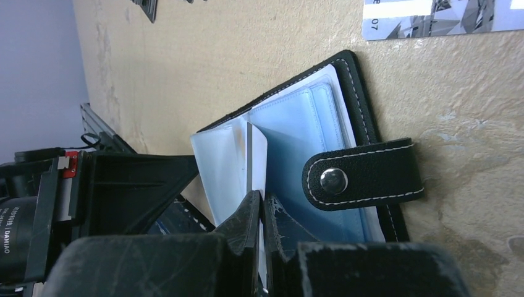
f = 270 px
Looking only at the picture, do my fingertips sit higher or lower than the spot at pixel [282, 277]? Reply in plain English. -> The fingertips are higher in the picture.
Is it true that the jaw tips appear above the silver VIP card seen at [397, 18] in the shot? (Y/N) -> N.
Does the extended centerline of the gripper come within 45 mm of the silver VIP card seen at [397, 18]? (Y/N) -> N
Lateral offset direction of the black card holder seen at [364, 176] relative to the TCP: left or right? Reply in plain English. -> Easy: right.
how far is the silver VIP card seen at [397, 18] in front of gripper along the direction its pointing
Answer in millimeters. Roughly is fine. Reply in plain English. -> 19 mm.
